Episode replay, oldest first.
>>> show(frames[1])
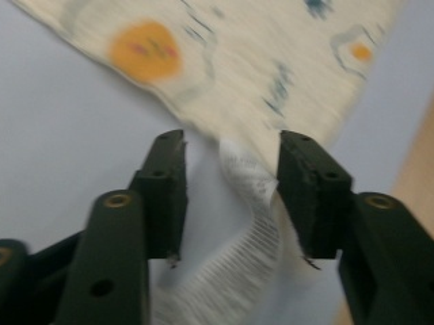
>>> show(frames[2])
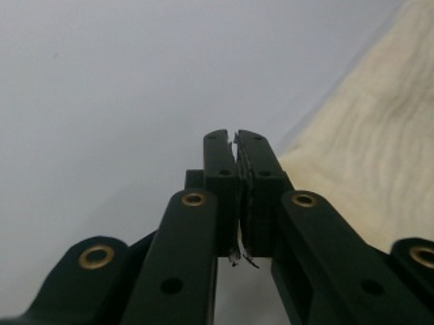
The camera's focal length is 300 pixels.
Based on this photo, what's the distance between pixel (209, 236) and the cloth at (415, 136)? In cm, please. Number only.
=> 16.9
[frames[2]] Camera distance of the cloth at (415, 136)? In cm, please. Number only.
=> 17.8
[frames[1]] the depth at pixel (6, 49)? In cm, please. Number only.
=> 14.1
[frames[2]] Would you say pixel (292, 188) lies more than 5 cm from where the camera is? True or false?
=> True.
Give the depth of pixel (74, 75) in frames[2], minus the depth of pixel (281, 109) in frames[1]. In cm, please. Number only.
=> 5.1
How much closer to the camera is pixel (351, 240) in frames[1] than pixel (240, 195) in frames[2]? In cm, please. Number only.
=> 2.3
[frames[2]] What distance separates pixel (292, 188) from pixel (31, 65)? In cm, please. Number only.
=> 19.8
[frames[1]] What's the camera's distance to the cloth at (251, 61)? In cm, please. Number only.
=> 15.5
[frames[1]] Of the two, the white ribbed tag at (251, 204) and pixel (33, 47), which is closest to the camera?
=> white ribbed tag at (251, 204)
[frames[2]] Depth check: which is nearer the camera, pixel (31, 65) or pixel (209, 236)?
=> pixel (209, 236)
